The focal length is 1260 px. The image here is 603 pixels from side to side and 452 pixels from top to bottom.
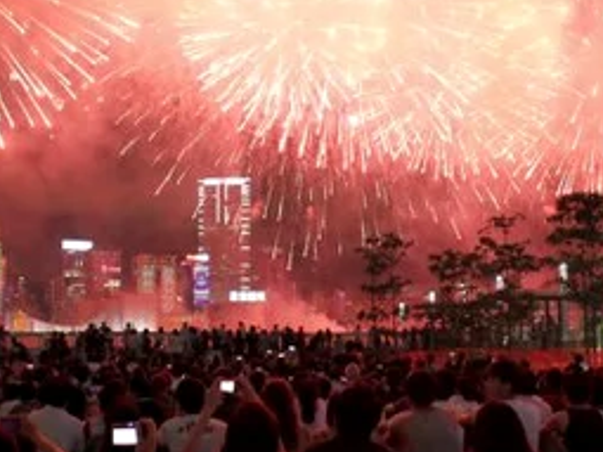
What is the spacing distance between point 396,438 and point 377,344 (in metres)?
46.8

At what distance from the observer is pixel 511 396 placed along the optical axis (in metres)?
13.4

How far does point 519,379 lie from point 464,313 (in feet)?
163

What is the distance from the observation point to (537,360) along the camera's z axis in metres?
41.9

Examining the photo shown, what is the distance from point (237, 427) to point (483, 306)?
55.3 m

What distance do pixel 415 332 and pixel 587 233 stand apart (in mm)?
19459

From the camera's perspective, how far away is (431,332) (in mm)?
64387

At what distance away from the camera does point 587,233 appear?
161 ft

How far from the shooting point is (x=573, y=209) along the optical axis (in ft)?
163

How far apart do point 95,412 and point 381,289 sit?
56296 mm

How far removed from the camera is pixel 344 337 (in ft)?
215

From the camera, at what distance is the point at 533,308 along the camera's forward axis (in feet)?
196

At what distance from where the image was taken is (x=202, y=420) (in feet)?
26.9

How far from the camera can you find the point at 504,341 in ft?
194

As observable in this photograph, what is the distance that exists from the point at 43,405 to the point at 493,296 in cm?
4989

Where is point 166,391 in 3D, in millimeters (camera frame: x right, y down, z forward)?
(-1696, 2105, 16101)

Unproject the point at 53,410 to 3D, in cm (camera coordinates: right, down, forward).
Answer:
(-235, 176, 1215)

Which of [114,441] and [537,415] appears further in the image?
[537,415]

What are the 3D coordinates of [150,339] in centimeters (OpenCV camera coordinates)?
(-573, 434, 4847)
